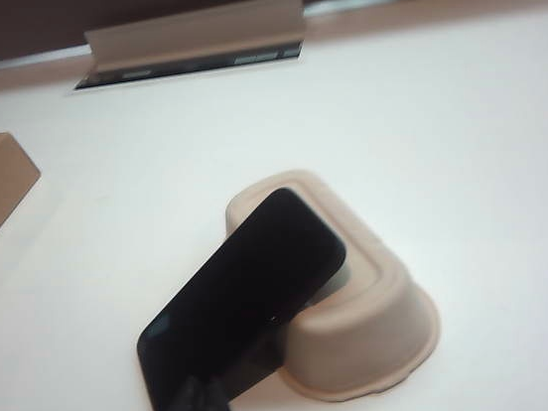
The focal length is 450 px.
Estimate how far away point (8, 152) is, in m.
0.525
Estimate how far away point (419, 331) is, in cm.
27.9
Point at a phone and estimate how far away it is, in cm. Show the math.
Pixel: (284, 252)
Endpoints: (153, 410), (324, 223)
Span in pixels = sqrt((324 - 153)**2 + (410 - 223)**2) = 253 px
Actual span ~ 16.1 cm
Distance = focal length * actual span / span in pixels = 450 * 16.1 / 253 = 28.6 cm
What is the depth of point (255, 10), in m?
0.687
